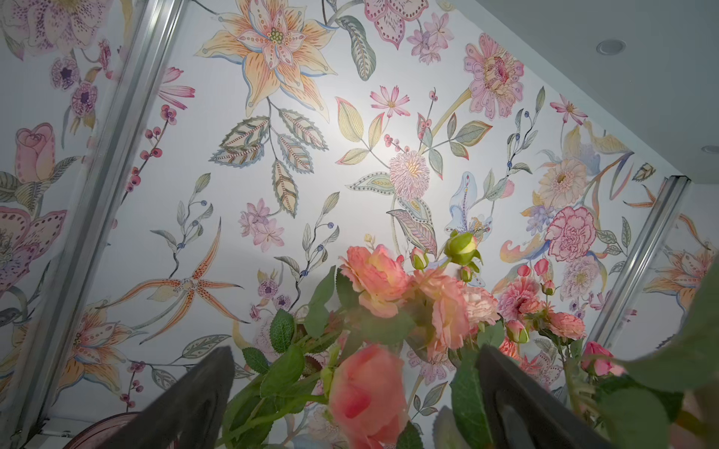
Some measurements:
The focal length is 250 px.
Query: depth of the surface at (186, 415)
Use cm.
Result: The depth of the surface at (186, 415) is 7.0 cm.
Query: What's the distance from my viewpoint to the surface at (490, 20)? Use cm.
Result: The surface at (490, 20) sits 51.4 cm from the camera.
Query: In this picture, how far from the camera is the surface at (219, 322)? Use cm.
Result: Measured from the camera, the surface at (219, 322) is 48.6 cm away.
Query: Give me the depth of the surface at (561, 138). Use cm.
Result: The camera is separated from the surface at (561, 138) by 60.9 cm.
